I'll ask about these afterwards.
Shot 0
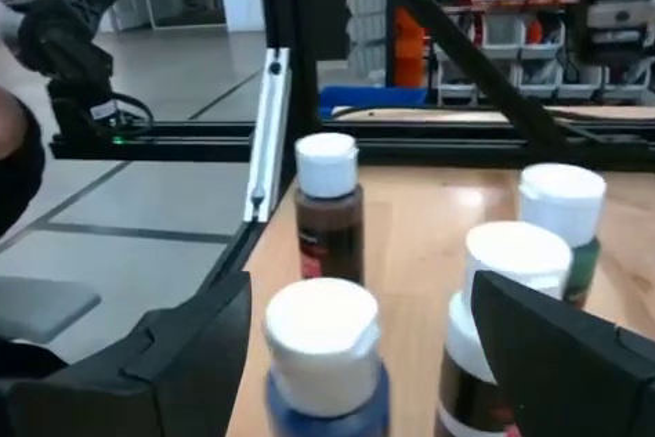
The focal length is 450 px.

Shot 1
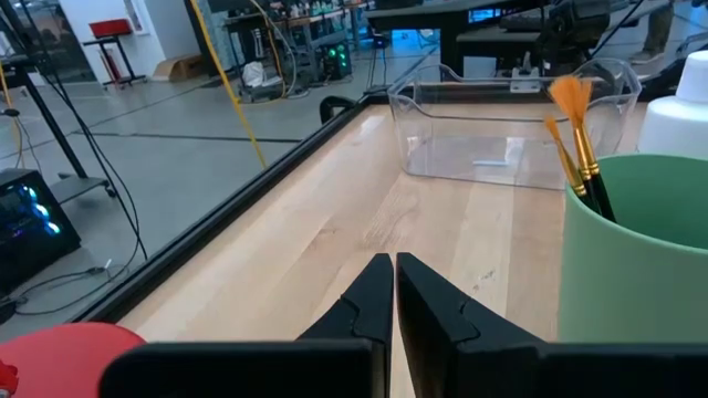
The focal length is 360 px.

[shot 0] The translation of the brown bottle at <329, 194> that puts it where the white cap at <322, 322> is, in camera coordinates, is 4mm left, 34mm down and 98mm back.
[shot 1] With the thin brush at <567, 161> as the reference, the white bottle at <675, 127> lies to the right in the picture.
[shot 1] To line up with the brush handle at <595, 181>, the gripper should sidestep right.
